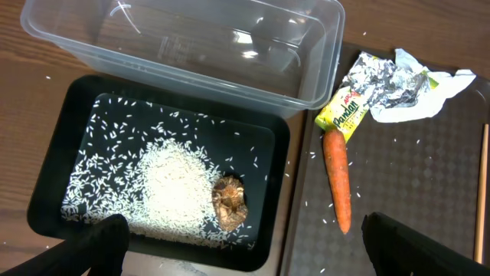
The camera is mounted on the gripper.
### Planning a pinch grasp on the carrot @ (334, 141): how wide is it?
About 2.3 centimeters

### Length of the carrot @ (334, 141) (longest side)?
About 13.3 centimeters

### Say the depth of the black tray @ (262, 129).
About 34.2 centimeters

